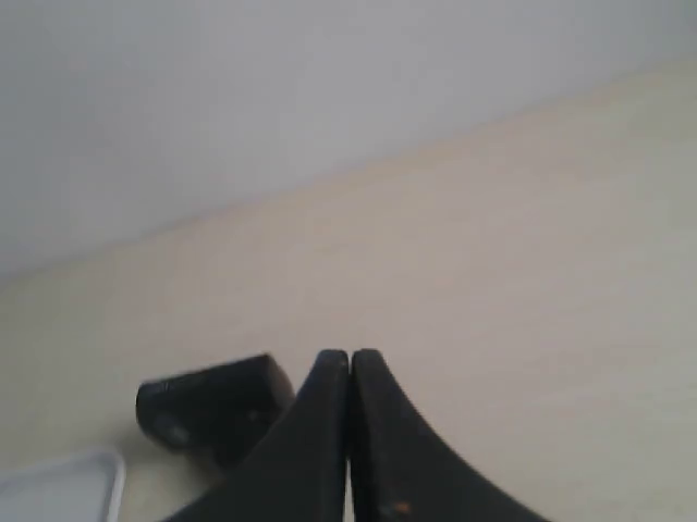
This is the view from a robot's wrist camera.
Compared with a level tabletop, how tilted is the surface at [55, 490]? 0 degrees
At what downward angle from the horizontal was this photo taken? 40 degrees
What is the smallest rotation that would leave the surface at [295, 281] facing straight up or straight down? 0 degrees
